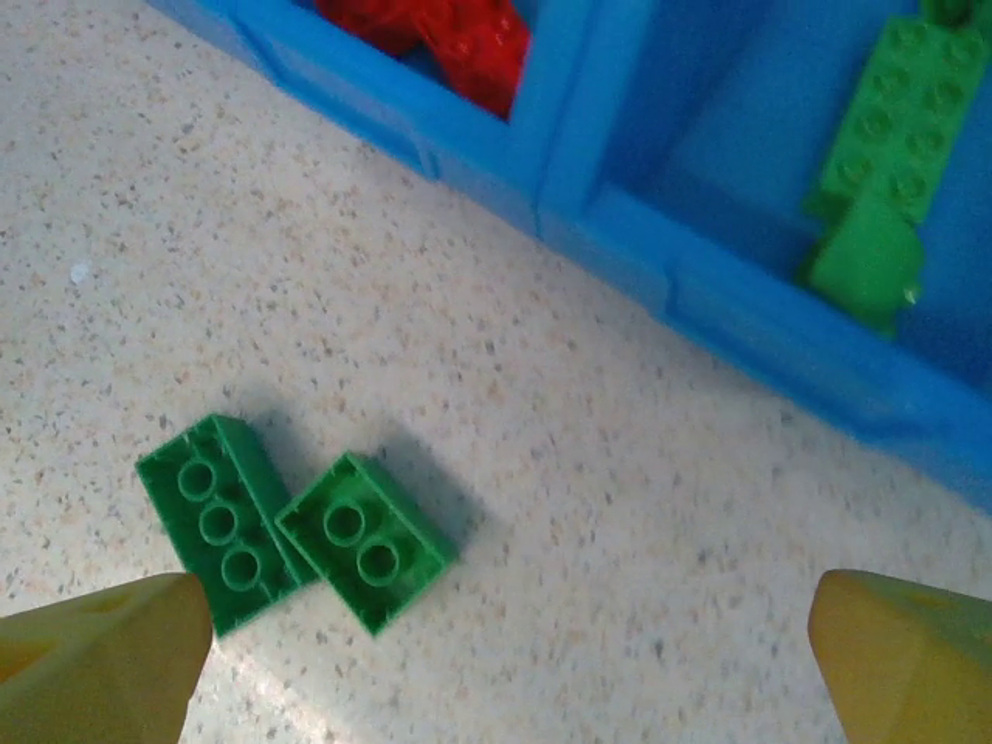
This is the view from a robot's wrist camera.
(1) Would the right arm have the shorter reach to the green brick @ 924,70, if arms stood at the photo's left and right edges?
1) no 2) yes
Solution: 2) yes
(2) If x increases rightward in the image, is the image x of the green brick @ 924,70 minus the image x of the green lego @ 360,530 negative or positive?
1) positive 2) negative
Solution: 1) positive
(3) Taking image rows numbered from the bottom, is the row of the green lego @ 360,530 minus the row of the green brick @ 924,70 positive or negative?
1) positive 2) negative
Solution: 2) negative
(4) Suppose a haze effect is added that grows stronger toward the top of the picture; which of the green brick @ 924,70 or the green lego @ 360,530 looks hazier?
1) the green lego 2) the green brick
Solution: 2) the green brick
